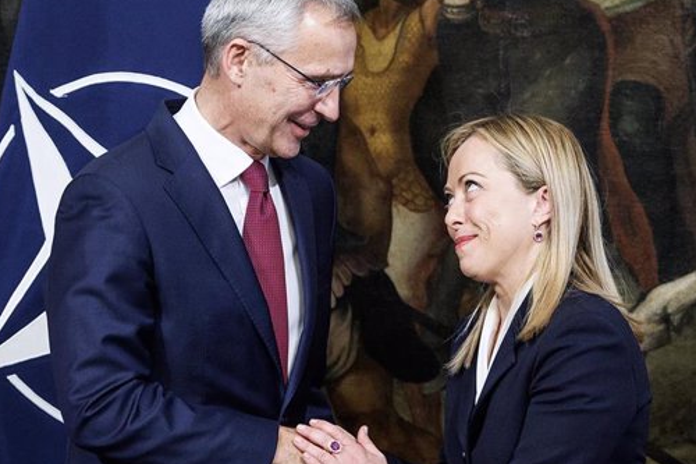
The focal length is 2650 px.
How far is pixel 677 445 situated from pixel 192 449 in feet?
12.7

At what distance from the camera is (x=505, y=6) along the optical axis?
30.0ft

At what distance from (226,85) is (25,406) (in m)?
1.91

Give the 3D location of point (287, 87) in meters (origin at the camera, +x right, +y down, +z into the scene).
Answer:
(-0.14, -0.33, 6.03)

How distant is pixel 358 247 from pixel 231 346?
3.70 m

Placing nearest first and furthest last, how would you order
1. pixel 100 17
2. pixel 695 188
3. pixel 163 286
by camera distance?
pixel 163 286 < pixel 100 17 < pixel 695 188

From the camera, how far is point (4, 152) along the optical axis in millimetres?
7656

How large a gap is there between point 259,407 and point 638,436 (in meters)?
0.90

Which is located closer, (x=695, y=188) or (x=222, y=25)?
(x=222, y=25)

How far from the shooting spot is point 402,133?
9.35m

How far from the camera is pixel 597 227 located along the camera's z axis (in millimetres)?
5678

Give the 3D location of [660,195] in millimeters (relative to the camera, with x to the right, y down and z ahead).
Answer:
(1069, -124, 9053)

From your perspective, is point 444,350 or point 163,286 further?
point 444,350

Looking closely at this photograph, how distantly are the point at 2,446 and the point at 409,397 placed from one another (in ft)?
7.13

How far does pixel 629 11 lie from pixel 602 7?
10cm

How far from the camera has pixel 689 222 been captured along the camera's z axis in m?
9.04

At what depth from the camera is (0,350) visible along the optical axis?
7603 mm

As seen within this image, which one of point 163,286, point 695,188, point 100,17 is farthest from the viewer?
point 695,188

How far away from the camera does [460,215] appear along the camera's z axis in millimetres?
5754

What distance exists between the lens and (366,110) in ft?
30.7

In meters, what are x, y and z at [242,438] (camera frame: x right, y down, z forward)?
(-0.22, 0.44, 5.60)

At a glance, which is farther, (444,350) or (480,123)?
(444,350)

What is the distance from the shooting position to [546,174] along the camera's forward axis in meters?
5.60
